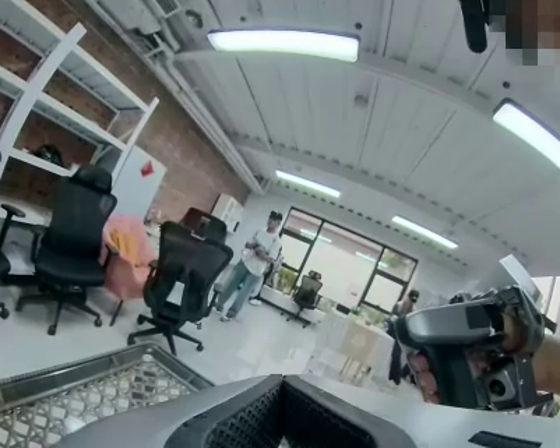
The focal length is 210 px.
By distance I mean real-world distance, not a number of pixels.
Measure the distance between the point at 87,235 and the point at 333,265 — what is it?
449.4 centimetres

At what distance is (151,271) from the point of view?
4.911ft

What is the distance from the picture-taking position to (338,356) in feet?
7.918

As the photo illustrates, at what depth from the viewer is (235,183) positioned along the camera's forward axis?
4817 millimetres

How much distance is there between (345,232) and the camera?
489.4cm

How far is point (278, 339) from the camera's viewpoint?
281.1 cm

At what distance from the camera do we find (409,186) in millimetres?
2906

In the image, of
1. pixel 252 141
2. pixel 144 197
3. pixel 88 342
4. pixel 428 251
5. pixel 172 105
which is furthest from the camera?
pixel 428 251

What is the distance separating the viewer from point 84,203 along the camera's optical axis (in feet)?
4.400

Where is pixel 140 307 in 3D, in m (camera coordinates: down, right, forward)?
(0.800, -1.448, 1.821)

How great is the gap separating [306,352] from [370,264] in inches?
107.14

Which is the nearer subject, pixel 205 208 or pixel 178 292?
pixel 178 292

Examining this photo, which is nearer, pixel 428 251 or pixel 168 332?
pixel 168 332

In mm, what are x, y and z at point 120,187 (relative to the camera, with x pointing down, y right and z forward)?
(-418, -1529, 1821)

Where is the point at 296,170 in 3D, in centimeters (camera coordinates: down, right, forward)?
(-104.8, 32.6, 423.4)

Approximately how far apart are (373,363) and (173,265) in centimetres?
231.7

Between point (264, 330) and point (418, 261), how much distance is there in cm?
382.6

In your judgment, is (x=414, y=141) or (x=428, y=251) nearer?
(x=414, y=141)

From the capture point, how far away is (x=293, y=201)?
17.075ft

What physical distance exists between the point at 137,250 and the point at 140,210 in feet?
1.645

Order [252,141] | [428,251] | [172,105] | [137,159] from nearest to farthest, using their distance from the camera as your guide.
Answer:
[137,159], [172,105], [252,141], [428,251]

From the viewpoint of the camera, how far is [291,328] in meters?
3.663

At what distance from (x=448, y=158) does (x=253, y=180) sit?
11.731 ft
